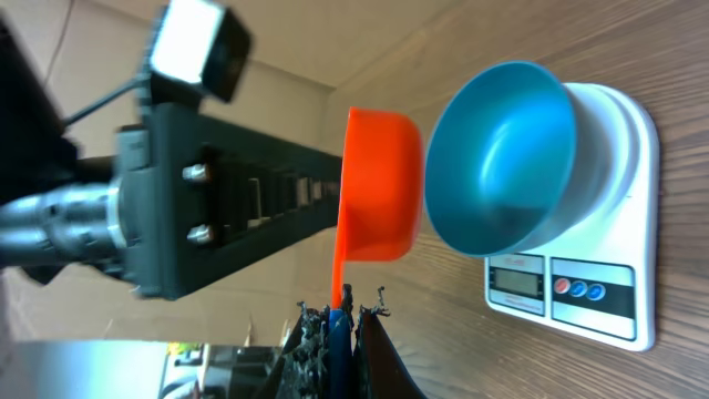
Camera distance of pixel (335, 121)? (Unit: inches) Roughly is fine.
Its depth is about 38 inches.
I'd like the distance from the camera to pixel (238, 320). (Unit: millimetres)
Pixel (238, 320) sits about 981 millimetres away.
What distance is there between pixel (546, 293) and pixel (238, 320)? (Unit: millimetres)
About 854 millimetres.
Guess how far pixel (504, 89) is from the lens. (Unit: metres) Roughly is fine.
0.33 metres, roughly.
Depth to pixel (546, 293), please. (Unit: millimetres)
Close to 324 millimetres.
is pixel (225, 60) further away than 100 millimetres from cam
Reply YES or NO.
YES
